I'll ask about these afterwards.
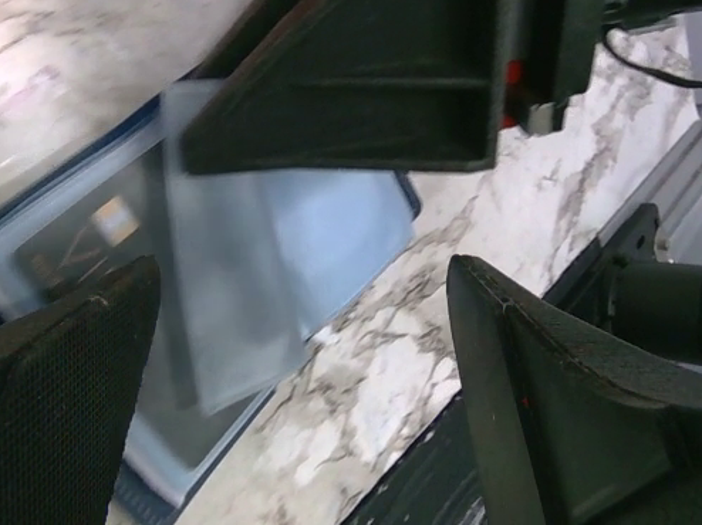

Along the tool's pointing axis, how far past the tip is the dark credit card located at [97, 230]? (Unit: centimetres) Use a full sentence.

Measured along the approach axis, the fingertips are short of the dark credit card located at [97, 230] by 1.7 cm.

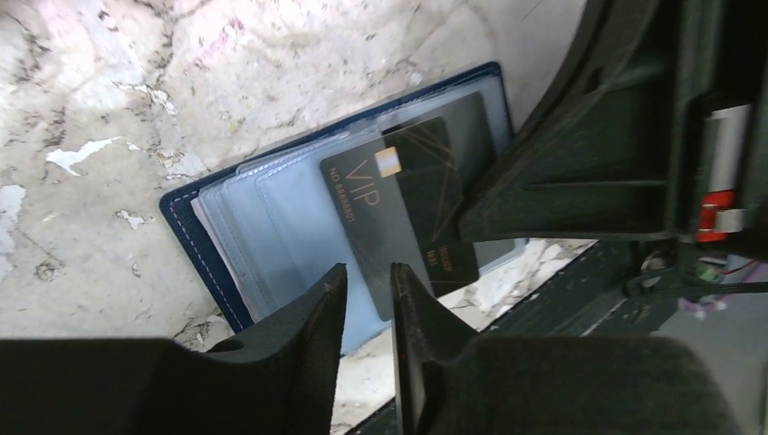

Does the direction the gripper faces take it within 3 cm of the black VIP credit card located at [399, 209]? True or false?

true

